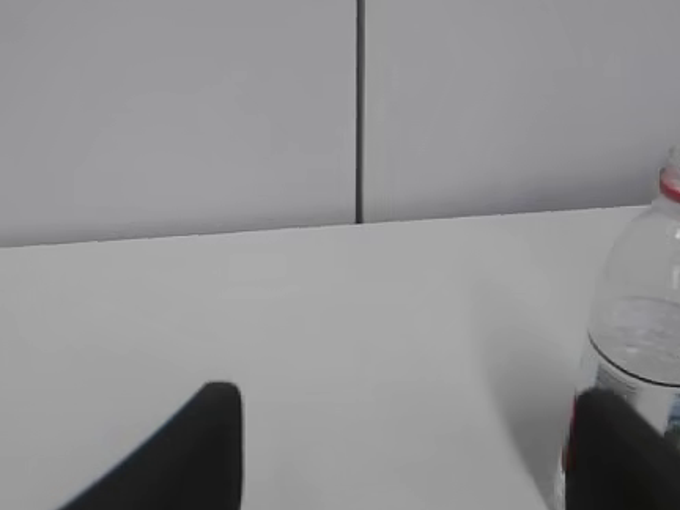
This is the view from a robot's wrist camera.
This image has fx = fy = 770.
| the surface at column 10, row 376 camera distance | 49 cm |
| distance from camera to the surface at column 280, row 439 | 44 cm |
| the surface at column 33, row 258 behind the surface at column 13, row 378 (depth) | 11 cm |
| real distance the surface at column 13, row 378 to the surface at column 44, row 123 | 21 cm |
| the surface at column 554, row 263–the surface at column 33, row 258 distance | 39 cm |
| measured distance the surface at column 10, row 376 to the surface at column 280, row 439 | 17 cm |
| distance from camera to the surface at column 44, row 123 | 61 cm |
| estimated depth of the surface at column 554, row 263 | 59 cm |
